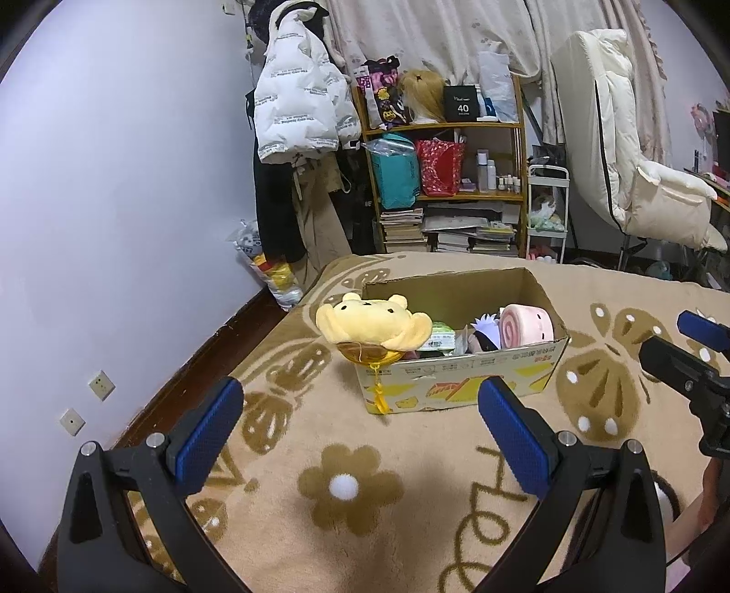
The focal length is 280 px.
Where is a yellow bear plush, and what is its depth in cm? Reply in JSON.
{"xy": [386, 324], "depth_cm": 26.3}
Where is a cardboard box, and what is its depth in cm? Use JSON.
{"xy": [455, 297], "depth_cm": 39.3}
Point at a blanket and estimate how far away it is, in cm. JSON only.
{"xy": [346, 499], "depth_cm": 24.7}
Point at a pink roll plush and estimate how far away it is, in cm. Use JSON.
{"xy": [523, 326], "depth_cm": 28.4}
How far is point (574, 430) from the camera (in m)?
0.25
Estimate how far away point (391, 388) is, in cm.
29.9
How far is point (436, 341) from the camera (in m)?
0.35
